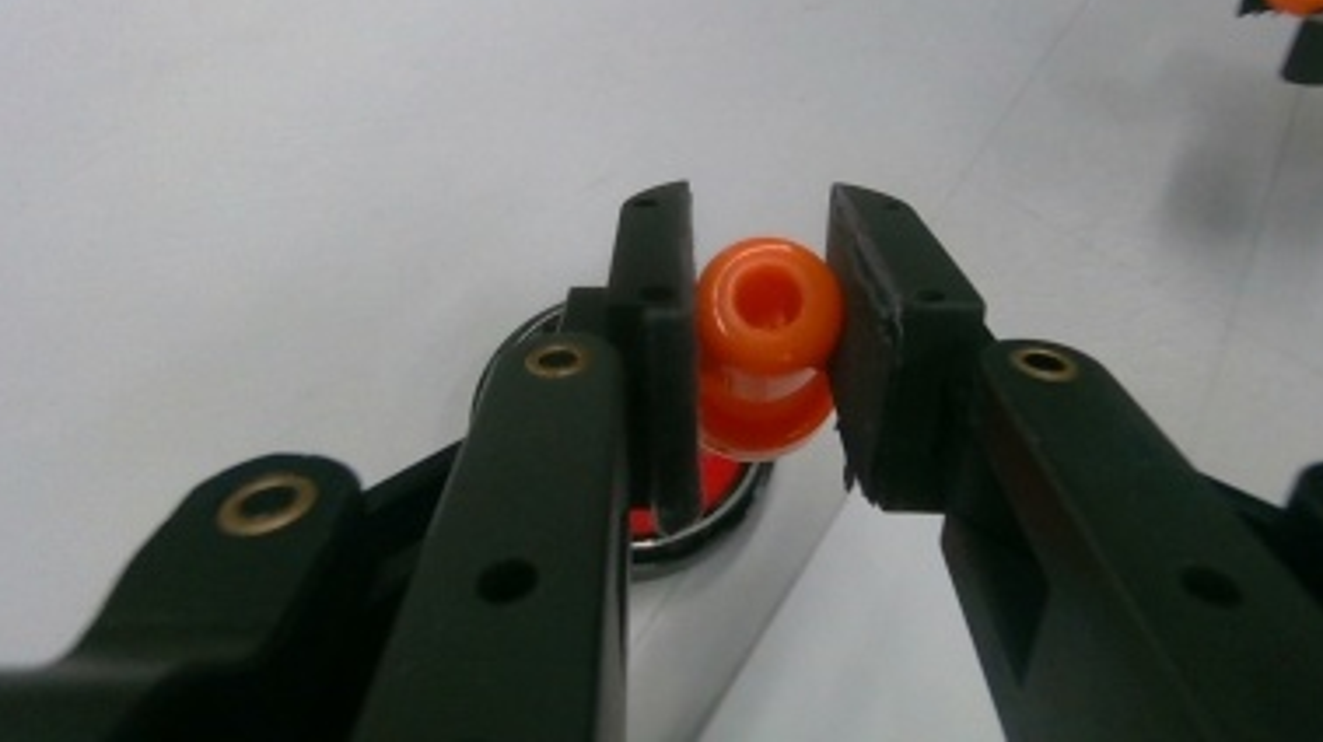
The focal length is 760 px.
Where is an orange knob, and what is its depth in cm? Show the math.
Position in the image: (764, 288)
Edge pixels: (770, 239), (770, 456)
Span in the image = 456 - 239 = 217 px
Real span ≈ 2.9 cm
Distance = focal length · real span / span in the image = 760 · 2.9 / 217 = 10.2 cm
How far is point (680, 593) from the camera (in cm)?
15.9
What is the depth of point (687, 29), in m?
0.275
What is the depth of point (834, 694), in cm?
15.2
